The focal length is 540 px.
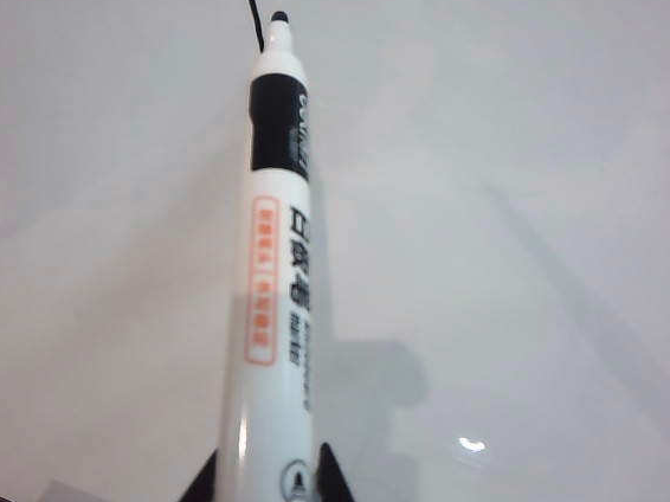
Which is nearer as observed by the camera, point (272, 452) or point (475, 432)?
point (272, 452)

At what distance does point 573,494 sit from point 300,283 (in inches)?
9.24

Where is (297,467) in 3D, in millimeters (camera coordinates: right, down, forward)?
(-6, 33, 84)

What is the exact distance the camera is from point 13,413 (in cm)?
43.6

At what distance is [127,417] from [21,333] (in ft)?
0.321

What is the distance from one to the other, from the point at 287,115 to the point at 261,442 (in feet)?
0.228

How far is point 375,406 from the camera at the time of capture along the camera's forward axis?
0.920 ft

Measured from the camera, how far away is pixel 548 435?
0.261 m

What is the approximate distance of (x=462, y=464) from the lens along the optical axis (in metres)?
0.277

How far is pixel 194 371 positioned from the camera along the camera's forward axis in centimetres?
33.7

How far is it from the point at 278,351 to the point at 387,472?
23.3 centimetres

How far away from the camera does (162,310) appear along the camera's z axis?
12.92 inches

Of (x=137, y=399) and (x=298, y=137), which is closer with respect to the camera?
(x=298, y=137)

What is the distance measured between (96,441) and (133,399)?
72 millimetres

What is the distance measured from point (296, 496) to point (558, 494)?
9.25 inches

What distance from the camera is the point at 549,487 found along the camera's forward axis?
268 millimetres

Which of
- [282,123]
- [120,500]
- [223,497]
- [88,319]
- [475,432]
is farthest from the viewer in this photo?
[120,500]

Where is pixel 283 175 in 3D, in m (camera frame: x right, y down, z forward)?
(-0.011, -0.015, 0.110)

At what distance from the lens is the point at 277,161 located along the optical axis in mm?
111

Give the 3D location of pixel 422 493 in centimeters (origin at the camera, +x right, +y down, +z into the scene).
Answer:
(4.7, 13.1, 29.4)

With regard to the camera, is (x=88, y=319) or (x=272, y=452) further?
(x=88, y=319)

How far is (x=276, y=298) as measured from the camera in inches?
3.75

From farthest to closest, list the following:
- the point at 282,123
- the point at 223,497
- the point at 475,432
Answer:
the point at 475,432, the point at 282,123, the point at 223,497
